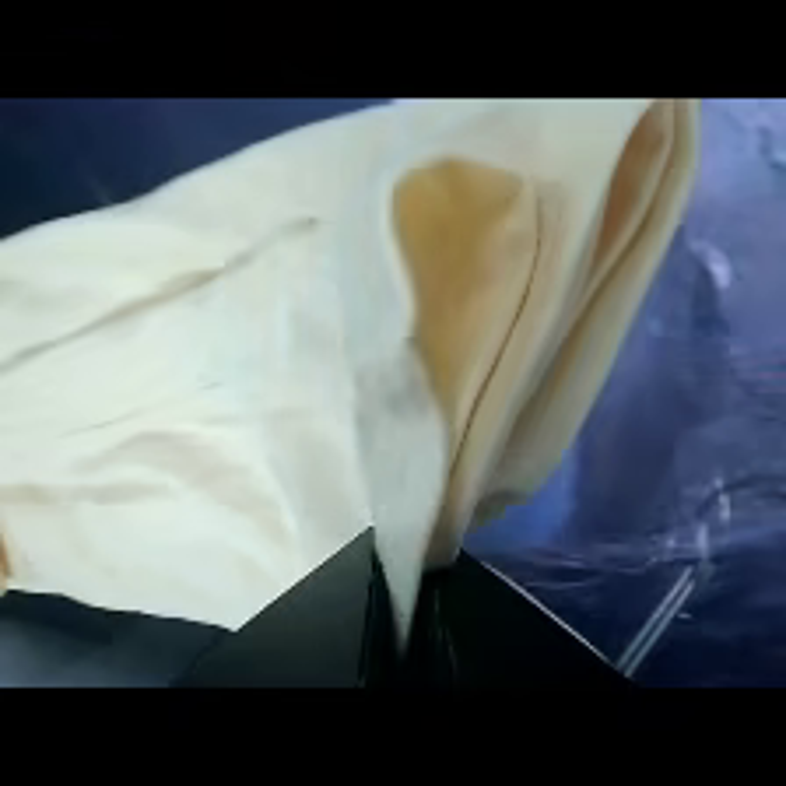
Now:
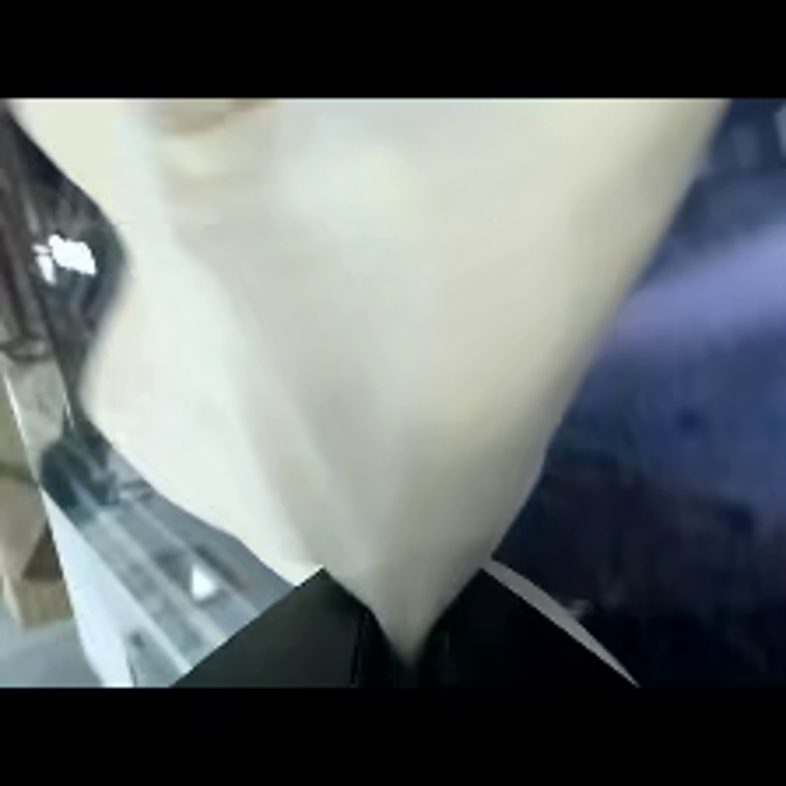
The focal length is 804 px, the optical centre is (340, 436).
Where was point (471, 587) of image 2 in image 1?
on the gripper
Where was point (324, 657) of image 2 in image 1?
on the gripper
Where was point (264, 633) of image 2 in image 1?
on the gripper
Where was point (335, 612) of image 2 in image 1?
on the gripper
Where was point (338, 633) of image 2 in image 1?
on the gripper
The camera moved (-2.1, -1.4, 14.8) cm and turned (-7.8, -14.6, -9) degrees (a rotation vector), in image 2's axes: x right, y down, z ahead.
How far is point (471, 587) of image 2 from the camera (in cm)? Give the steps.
Same point in image 1: it moves with the camera, so can't triangulate
Estimated depth ≈ 13.4 cm
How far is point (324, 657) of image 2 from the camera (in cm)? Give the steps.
Same point in image 1: it moves with the camera, so can't triangulate
Estimated depth ≈ 11.2 cm
